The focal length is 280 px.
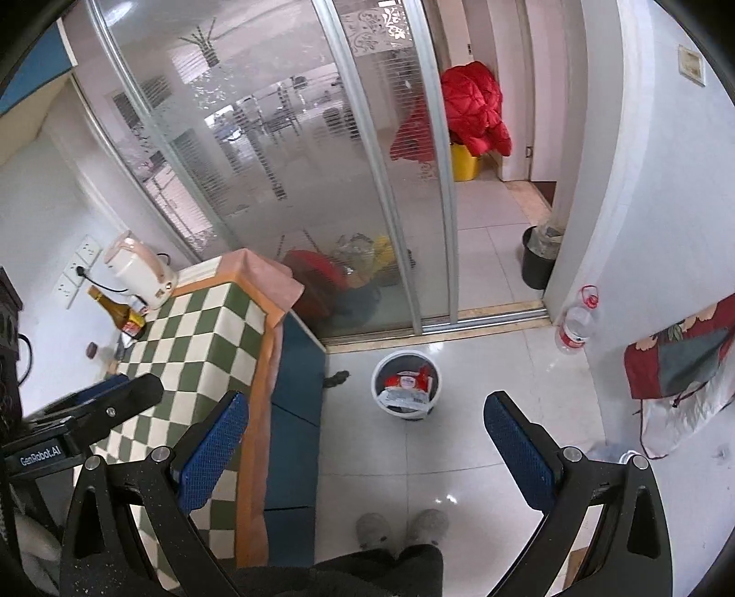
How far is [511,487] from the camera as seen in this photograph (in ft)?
2.439

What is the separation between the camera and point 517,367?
997 mm

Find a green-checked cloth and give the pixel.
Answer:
[197,335]

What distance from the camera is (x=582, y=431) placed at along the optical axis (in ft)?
2.539

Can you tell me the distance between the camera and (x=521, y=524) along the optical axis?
65.1 cm

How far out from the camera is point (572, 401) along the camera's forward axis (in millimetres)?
852

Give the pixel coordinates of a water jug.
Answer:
(576, 324)

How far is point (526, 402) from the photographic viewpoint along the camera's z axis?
0.910 meters

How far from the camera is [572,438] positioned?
0.775m

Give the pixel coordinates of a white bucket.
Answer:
[378,371]

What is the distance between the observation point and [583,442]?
2.461 feet
